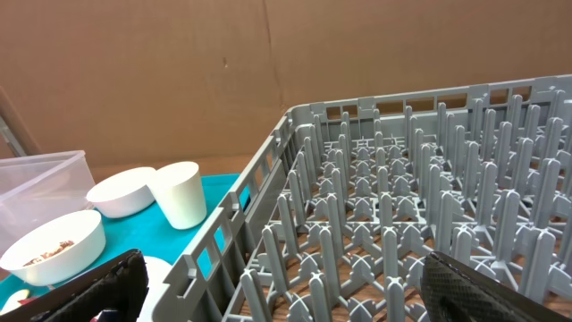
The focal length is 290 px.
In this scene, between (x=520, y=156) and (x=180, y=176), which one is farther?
(x=180, y=176)

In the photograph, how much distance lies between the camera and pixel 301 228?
38.5 centimetres

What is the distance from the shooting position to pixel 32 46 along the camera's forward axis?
2.240 feet

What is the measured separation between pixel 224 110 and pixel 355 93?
0.281m

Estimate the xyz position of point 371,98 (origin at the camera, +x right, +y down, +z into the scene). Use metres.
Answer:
(0.166, -0.115, 0.548)

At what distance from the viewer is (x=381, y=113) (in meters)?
0.562

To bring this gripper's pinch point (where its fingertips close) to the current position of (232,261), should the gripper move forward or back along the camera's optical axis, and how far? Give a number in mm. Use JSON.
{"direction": "forward", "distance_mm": 215}

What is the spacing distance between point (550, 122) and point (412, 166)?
177 mm

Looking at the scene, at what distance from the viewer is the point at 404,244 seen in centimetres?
32.0

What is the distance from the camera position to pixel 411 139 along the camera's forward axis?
504 millimetres

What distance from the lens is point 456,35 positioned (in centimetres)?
48.9

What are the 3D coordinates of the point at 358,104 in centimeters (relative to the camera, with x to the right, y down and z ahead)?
(14.5, -10.6, 55.7)

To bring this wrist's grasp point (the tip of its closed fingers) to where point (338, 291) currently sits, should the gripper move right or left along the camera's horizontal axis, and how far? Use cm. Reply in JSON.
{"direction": "right", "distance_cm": 5.3}

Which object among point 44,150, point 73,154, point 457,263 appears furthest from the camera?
point 44,150

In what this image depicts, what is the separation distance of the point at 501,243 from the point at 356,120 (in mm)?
342

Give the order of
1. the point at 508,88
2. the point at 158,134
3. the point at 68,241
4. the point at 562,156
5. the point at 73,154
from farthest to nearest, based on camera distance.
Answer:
the point at 158,134 → the point at 73,154 → the point at 508,88 → the point at 68,241 → the point at 562,156

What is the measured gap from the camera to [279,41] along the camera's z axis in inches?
21.72

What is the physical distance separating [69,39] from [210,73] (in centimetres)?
34.5

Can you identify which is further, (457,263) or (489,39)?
(489,39)

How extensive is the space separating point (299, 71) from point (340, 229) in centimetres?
35.7

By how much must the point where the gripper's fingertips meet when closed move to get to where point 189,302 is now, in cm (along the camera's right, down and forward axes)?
(-7.5, 8.0, 13.7)

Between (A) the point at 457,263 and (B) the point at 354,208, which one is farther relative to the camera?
(B) the point at 354,208

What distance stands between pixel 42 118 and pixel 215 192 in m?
0.623

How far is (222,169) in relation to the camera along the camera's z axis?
2.056ft

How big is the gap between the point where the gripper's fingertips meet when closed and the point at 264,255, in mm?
242

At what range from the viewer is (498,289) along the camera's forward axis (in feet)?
0.220

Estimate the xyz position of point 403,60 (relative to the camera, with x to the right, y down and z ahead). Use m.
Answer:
(0.217, -0.179, 0.523)
